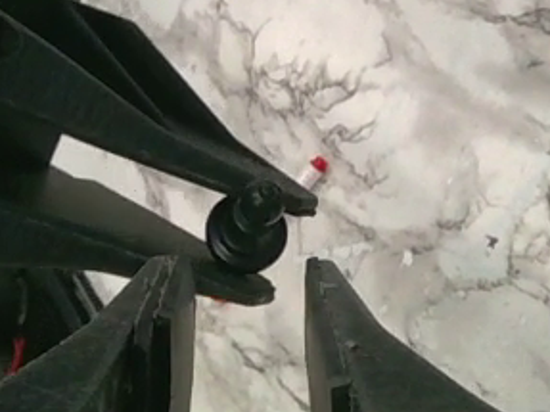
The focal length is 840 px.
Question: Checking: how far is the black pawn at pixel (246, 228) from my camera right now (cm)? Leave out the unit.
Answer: 18.9

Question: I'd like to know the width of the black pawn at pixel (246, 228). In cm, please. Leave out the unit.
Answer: 1.9

